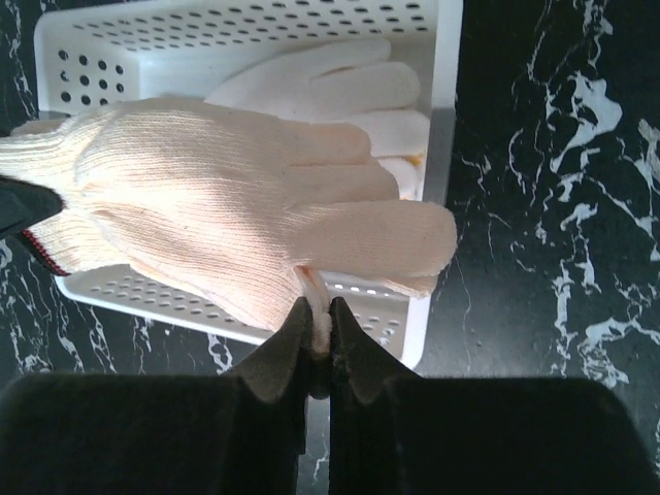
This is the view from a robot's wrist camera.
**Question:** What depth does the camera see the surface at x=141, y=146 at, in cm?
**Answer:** I'd say 15.2 centimetres.

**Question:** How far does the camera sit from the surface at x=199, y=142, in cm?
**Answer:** Roughly 14.9 centimetres.

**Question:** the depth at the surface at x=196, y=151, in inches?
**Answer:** That's 5.9 inches.

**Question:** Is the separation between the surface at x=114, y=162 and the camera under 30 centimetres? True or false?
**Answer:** True

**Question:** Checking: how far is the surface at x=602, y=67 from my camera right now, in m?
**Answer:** I'd say 0.236 metres.

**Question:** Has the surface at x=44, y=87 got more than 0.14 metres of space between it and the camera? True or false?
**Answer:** True

